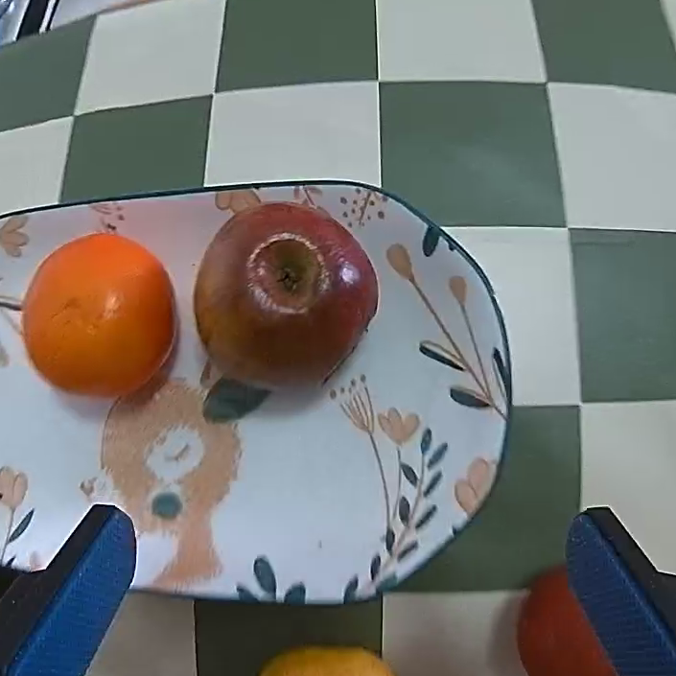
If a short strip of tape had to go all the way around its width, which is it less likely to reach around, the red apple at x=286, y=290 or the floral plate at x=323, y=493?
a. the red apple
b. the floral plate

b.

If the floral plate at x=323, y=493 and the red apple were each packed in a box cut exactly to size, which box would the red apple go into, the bigger box or the smaller box?
a. the smaller box
b. the bigger box

a.

